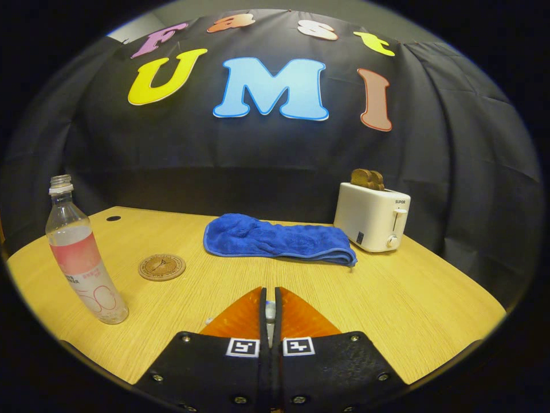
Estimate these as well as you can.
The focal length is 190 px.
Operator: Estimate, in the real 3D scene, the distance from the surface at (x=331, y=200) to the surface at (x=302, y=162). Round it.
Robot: approximately 16 centimeters
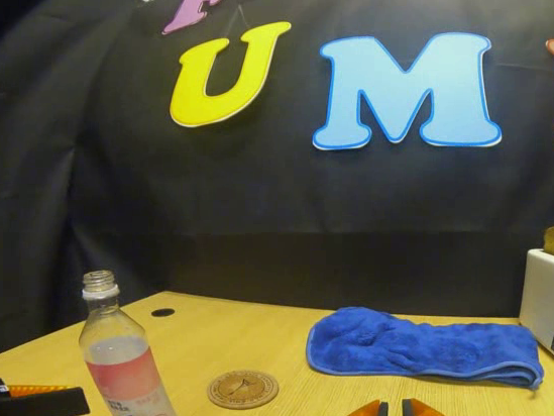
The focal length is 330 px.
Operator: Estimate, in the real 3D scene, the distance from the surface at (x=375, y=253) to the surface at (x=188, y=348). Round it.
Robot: approximately 39 centimeters
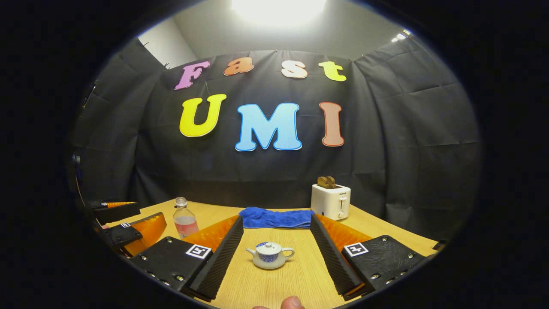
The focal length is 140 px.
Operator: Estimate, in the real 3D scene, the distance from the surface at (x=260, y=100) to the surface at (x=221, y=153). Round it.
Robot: approximately 41 centimeters
